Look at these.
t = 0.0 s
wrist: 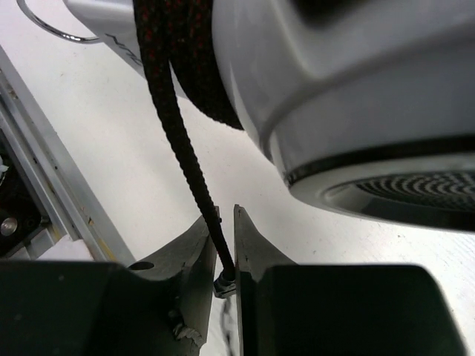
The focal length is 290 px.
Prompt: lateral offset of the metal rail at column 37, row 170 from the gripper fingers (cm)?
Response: 23.3 cm left

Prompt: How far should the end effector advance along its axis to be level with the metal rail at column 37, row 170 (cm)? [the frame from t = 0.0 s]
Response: About 14.3 cm

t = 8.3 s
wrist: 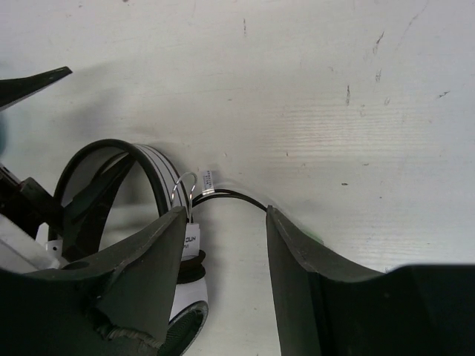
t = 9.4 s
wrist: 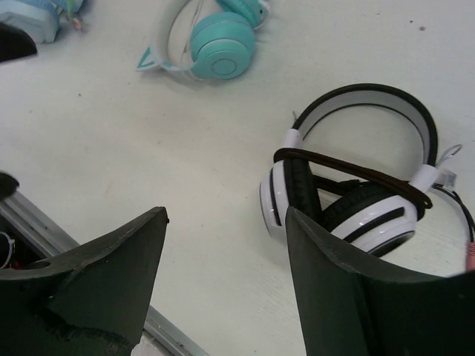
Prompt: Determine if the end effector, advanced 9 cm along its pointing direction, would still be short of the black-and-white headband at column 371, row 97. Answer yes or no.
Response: Yes

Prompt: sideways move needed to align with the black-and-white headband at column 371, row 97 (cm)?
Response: 16.1 cm right

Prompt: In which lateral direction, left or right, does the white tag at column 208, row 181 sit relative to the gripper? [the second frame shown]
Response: Left

